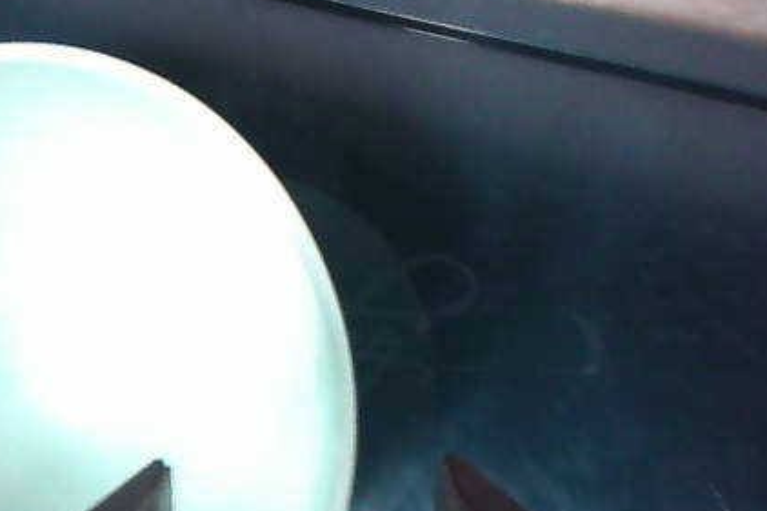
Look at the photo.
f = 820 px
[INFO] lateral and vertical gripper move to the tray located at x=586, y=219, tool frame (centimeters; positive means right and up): (5.7, 2.5)
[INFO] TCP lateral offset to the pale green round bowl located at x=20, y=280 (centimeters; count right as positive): -6.5
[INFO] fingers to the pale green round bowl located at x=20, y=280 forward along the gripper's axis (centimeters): 7.3
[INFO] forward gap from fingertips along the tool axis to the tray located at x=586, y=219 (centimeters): 5.6
